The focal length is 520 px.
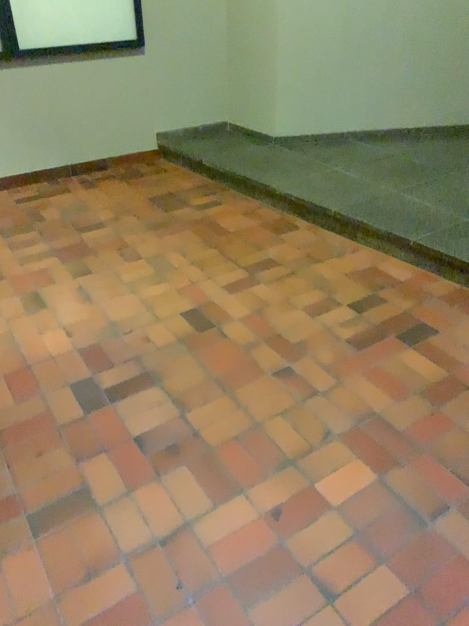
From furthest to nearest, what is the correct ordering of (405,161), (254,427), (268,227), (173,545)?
(405,161)
(268,227)
(254,427)
(173,545)

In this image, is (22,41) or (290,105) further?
(290,105)

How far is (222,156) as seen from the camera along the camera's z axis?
4.05 m

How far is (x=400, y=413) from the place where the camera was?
1.93 meters

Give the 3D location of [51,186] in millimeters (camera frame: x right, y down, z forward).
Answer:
(-1386, -915, 3939)

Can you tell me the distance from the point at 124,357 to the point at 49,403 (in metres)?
0.37

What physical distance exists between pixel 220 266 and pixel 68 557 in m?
1.74

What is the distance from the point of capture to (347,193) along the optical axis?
3365 mm

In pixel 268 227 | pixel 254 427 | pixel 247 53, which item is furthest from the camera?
pixel 247 53

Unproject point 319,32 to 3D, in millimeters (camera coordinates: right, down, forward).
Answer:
(649, -2056, 3883)

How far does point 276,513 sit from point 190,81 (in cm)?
375

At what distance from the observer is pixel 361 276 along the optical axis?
2.78 meters

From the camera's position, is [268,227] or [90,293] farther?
[268,227]

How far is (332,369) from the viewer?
2.15m

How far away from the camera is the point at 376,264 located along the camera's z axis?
2.90 metres

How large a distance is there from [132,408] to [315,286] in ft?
3.92

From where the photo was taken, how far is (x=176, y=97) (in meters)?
4.32

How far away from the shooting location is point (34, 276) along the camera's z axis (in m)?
2.83

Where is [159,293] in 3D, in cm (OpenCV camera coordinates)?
(-38, -7, 266)

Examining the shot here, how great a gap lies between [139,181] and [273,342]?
2.24 metres

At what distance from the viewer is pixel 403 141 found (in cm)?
428

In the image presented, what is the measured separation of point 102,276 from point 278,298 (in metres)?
0.97
